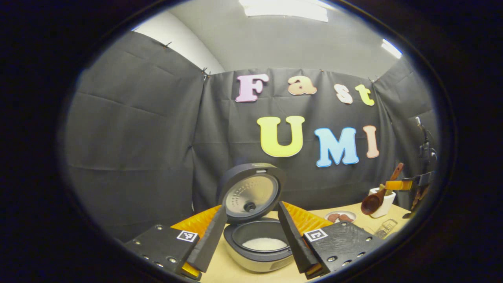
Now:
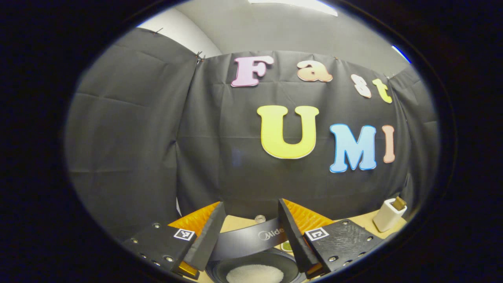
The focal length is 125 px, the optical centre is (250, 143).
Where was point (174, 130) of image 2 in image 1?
[190, 137]
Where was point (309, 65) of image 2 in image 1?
[297, 80]
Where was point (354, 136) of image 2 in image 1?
[335, 137]
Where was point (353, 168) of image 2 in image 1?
[337, 163]
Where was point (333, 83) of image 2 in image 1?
[317, 94]
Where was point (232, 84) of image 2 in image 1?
[236, 100]
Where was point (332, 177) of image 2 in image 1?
[319, 171]
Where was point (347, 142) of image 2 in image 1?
[330, 142]
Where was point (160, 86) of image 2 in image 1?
[177, 100]
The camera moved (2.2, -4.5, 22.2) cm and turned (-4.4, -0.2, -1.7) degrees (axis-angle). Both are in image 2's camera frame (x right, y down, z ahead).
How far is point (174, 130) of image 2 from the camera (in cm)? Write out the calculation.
In image 1: (190, 137)
Lens distortion: too large to triangulate
Estimated depth ≈ 77.1 cm
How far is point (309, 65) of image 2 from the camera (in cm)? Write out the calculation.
In image 1: (297, 80)
Lens distortion: too large to triangulate
Estimated depth ≈ 72.6 cm
